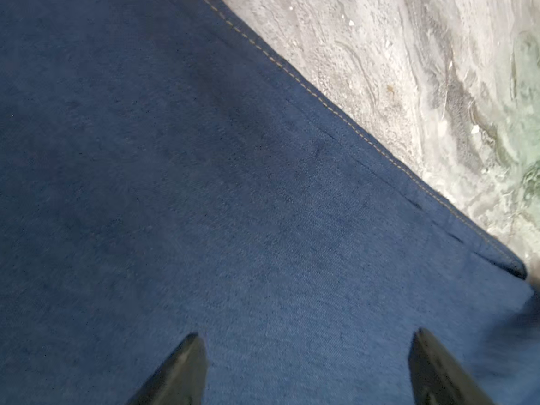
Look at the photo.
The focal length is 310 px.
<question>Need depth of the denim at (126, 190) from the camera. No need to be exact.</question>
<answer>0.13 m</answer>
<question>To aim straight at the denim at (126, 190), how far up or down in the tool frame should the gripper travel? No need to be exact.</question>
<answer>up: 0.02 m</answer>
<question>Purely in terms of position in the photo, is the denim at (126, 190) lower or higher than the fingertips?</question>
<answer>higher</answer>
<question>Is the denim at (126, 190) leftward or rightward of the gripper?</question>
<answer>left</answer>
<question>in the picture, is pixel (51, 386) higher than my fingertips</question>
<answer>no</answer>
